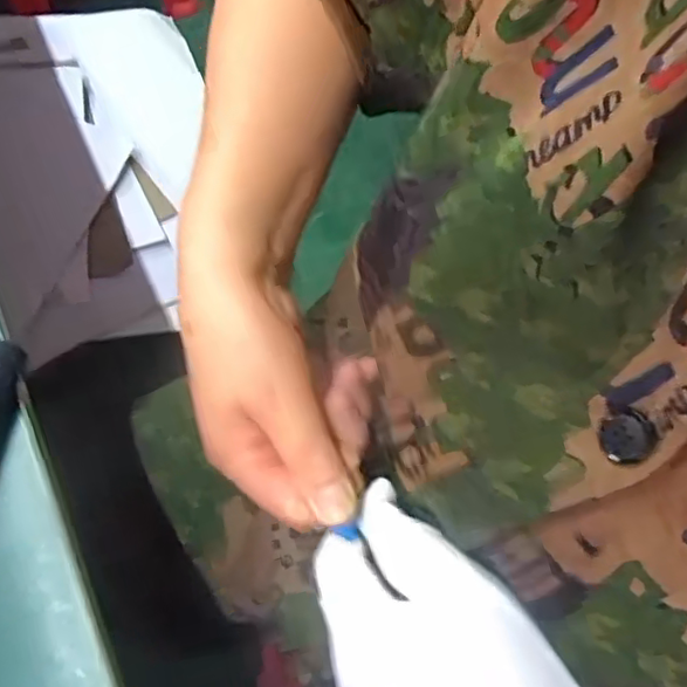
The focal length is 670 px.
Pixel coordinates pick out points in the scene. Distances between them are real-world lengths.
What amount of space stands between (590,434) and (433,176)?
0.10m

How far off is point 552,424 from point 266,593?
0.33 meters

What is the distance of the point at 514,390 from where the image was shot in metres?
0.23

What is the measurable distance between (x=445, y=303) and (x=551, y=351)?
3.9 centimetres

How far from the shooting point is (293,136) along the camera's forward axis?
1.075 ft

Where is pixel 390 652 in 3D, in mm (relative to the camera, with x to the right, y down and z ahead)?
(17, 120, 258)

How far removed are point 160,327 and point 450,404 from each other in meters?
0.65

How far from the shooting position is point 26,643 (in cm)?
26.1

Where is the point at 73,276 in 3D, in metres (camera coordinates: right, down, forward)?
(-0.338, -0.082, 0.817)

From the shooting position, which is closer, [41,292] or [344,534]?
[344,534]

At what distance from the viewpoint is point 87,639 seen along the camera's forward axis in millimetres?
267

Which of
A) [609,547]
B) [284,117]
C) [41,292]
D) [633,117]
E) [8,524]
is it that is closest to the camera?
[633,117]

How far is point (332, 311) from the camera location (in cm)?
38.8

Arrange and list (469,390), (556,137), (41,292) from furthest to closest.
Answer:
(41,292), (469,390), (556,137)

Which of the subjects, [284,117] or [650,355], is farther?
[284,117]

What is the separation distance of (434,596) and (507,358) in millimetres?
94

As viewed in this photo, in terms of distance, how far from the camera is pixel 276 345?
0.29m

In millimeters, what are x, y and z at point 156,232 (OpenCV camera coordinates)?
(-250, -146, 879)

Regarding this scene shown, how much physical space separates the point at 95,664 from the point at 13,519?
7.0cm

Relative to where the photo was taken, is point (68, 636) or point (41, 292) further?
point (41, 292)

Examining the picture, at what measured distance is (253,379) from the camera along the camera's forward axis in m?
0.29

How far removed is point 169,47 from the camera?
1108 millimetres

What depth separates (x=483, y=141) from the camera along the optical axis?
0.22 meters
